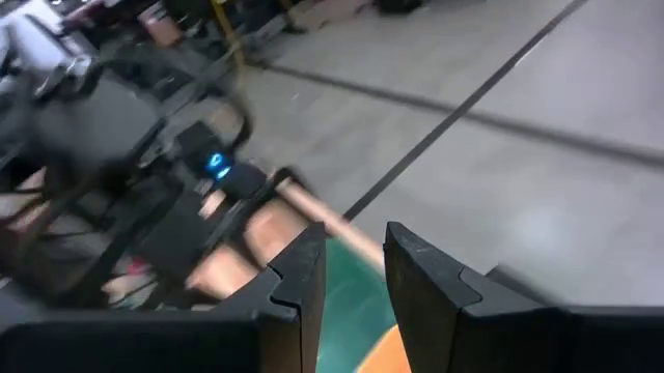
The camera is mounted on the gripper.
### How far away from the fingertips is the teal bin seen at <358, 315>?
354mm

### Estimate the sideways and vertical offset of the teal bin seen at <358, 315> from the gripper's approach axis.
26mm right; 252mm down

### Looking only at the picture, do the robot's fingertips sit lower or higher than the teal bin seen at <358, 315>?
higher

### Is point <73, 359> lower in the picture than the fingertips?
yes

